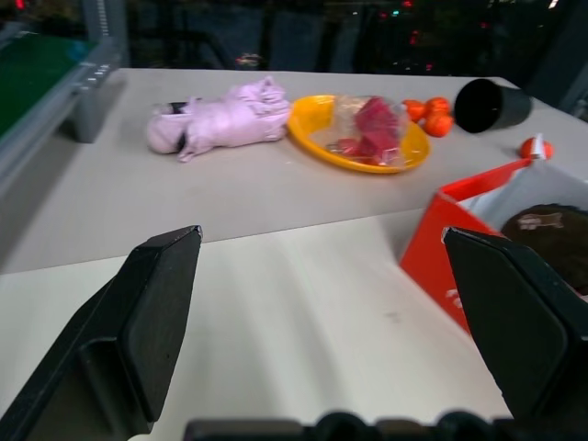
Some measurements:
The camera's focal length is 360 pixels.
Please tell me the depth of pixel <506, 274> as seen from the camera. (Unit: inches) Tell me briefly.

Somewhere near 3.0 inches.

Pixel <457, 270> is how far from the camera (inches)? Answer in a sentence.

The camera is 3.8 inches from pixel <457, 270>.

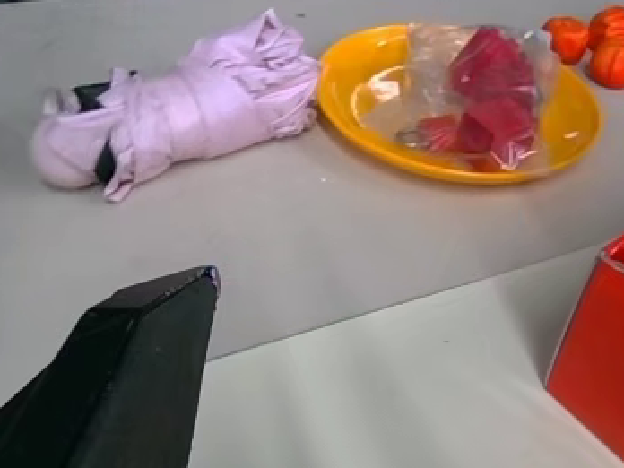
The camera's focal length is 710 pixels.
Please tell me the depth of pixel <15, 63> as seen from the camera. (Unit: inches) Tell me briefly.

Somewhere near 20.0 inches.

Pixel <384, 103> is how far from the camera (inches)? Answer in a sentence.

The camera is 18.7 inches from pixel <384, 103>.

